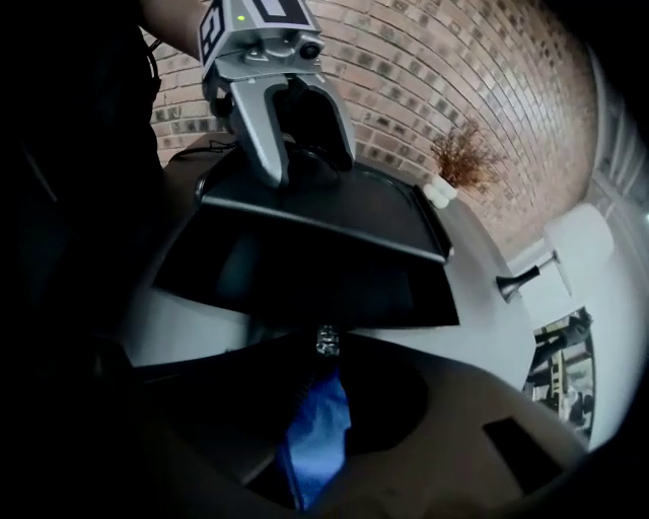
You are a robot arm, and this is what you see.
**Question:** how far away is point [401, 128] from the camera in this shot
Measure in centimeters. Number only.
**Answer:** 44.8

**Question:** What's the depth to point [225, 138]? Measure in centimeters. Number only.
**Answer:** 31.5

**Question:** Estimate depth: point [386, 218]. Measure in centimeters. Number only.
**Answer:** 14.2

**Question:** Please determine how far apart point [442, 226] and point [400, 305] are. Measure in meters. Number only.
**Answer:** 0.109

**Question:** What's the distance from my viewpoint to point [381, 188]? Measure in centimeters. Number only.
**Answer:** 17.6

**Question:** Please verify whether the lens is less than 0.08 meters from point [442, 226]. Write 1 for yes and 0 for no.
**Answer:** 0

